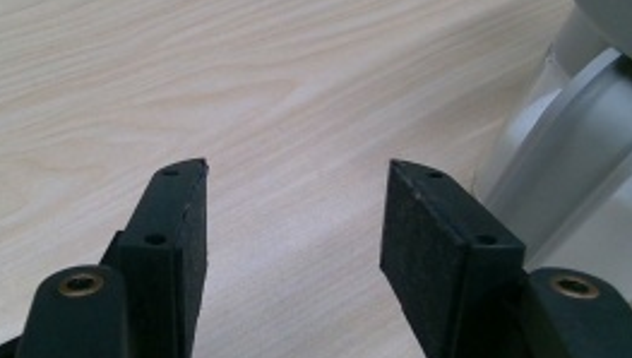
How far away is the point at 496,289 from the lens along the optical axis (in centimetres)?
8.3

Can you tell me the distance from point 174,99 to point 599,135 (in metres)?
0.162

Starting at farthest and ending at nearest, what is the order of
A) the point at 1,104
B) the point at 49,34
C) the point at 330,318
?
the point at 49,34, the point at 1,104, the point at 330,318

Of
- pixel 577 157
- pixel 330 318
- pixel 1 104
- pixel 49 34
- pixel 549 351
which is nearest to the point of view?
pixel 549 351

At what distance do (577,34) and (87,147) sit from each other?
0.560 ft

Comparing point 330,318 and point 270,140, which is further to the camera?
point 270,140

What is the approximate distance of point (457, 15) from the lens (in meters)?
0.295

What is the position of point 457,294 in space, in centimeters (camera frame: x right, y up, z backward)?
(2.2, -1.8, -8.3)

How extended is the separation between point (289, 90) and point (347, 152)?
43 millimetres

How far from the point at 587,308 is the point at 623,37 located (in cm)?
7.2

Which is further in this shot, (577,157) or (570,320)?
(577,157)

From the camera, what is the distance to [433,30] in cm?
28.3

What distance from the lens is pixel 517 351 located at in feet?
0.259

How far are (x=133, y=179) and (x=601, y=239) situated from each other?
158 mm

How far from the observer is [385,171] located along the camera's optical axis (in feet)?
0.704

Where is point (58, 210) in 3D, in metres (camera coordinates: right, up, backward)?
(-0.094, -0.011, -0.180)

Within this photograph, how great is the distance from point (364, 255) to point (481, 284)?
4.18 inches

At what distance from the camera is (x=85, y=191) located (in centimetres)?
18.7

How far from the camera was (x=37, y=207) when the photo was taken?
0.179 meters

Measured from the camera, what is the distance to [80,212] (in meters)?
0.181

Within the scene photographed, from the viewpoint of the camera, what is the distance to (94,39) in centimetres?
24.3

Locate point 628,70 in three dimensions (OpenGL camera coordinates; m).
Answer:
(0.069, 0.024, -0.124)
